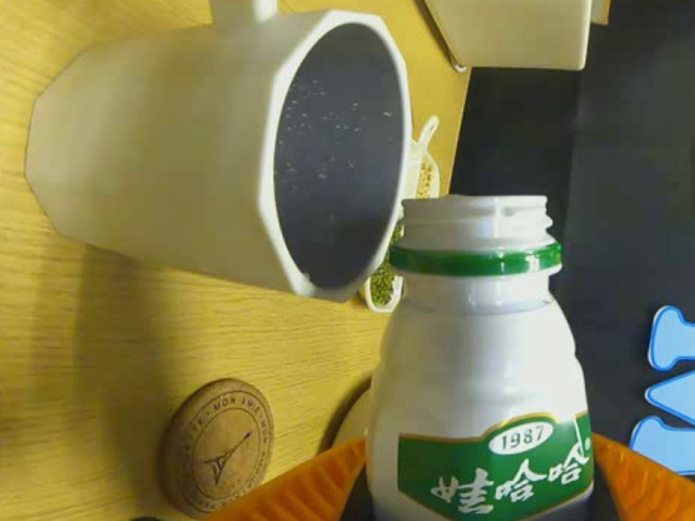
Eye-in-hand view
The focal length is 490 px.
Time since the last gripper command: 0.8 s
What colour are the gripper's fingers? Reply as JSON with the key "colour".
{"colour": "orange"}

Does the white plastic bottle at <484, 408> sit beyond the 1.6 in mark from the camera? Answer yes or no.
Yes

Depth estimate for the surface at <521, 451>, please. (in inches) No need to be exact.
3

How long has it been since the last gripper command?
0.8 s

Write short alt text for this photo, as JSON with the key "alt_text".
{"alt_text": "A gripper at a bottle beside a faceted mug on a wooden table"}

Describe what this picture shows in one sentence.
A gripper's fingers are on either side of an open bottle, with a large mug, a round coaster and small dishes of beans on a wooden surface nearby.

